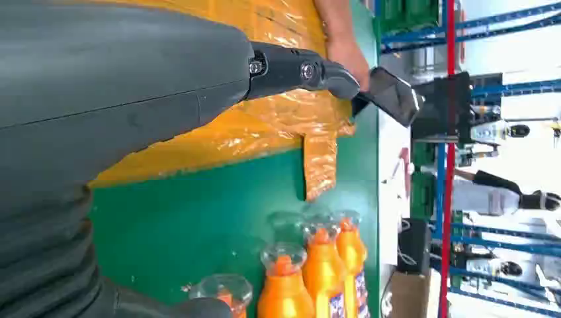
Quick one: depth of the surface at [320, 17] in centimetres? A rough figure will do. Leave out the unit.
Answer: 52
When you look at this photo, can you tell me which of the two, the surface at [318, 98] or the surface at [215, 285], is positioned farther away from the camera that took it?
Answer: surface at [318, 98]
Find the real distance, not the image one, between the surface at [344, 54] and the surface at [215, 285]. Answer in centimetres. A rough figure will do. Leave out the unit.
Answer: 44
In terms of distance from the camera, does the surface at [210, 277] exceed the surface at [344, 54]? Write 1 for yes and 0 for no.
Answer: 0
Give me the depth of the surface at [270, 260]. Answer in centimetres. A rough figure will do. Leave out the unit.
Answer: 38
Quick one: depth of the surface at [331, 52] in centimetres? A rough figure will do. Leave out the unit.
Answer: 53
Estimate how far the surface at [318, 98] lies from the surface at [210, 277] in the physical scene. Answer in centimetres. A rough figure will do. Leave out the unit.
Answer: 35
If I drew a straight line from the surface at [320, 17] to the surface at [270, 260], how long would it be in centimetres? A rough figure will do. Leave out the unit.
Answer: 43
